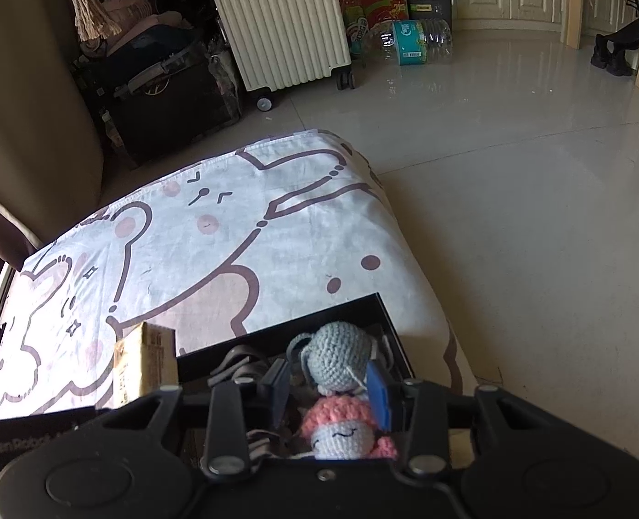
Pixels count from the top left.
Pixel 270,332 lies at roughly 24.8 cm from the camera.
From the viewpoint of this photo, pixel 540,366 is 39.1 cm away.
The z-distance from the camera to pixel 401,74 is 104.0 cm.
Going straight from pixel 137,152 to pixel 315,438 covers 105.8 cm.
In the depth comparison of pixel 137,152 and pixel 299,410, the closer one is pixel 299,410.
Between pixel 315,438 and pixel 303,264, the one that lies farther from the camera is pixel 303,264.
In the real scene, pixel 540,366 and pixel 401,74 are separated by 102.8 cm, point to point.
